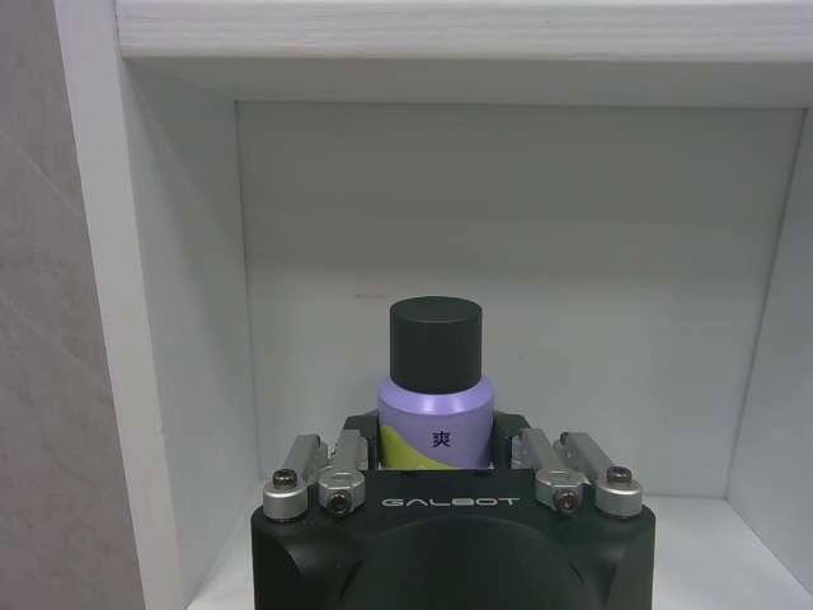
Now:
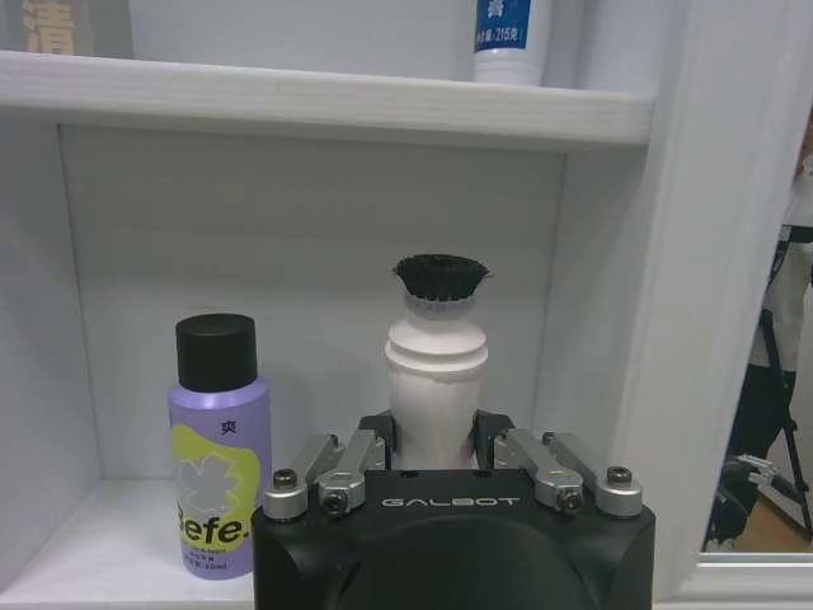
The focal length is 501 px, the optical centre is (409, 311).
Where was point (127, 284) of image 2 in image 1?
[295, 273]
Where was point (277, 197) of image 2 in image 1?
[463, 175]
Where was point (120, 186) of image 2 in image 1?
[294, 166]
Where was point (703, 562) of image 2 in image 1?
out of view
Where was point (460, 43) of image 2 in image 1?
out of view
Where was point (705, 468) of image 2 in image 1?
out of view
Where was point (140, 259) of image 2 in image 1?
[310, 247]
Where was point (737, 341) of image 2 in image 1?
out of view
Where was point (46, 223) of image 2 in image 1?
[226, 205]
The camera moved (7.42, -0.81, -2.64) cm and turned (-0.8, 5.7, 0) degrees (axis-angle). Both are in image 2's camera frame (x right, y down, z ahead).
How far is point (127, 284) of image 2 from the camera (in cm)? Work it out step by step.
In image 1: (295, 273)
Lens distortion: small
Without the rotation = (295, 273) rotated by (0.8, -5.7, 0) degrees = (241, 265)
Parallax in x = 241 - 127 = 114 px
Pixels from centre = 241 - 409 = -168 px
Depth = (focal length · move right - pixels from centre · move ahead) / parallax = (501 · 7.42 - (-168) · (-2.64)) / 114 = (3717.42 - 443.52) / 114 = 3273.9 / 114 = 28.7 cm
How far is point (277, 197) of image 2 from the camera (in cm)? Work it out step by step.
In image 1: (463, 175)
Lens distortion: small
Without the rotation = (463, 175) rotated by (0.8, -5.7, 0) degrees = (413, 168)
Parallax in x = 413 - 277 = 136 px
Pixels from centre = 413 - 409 = 4 px
Depth = (focal length · move right - pixels from centre · move ahead) / parallax = (501 · 7.42 - 4 · (-2.64)) / 136 = (3717.42 - (-10.56)) / 136 = 3727.98 / 136 = 27.4 cm
